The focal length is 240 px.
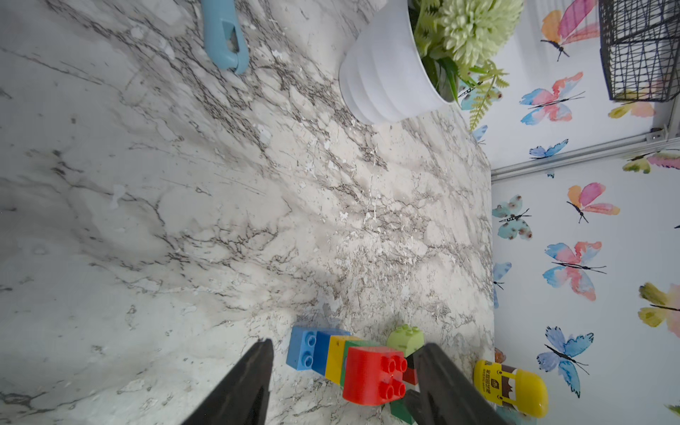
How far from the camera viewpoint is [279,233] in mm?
236

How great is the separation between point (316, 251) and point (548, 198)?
2.705 ft

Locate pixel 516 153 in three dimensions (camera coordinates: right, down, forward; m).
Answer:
(0.564, -0.194, 0.776)

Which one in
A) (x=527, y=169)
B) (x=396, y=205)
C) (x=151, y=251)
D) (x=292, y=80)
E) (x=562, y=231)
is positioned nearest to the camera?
(x=151, y=251)

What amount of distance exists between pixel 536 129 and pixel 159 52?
85.9 centimetres

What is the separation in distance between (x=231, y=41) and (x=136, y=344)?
0.231 meters

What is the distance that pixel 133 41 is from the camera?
172 millimetres

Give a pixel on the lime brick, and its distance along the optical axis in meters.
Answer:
(405, 339), 0.318 meters

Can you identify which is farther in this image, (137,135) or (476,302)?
(476,302)

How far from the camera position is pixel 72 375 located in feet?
0.447

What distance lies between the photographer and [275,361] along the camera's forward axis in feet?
0.722

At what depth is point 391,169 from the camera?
0.391 metres

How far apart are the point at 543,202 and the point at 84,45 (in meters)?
0.992

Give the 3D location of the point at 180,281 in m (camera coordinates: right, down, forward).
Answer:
(-0.120, 0.045, 0.177)

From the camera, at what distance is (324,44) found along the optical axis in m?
0.311

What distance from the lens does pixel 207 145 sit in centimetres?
19.9

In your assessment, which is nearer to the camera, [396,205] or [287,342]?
[287,342]

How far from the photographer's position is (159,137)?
0.580ft
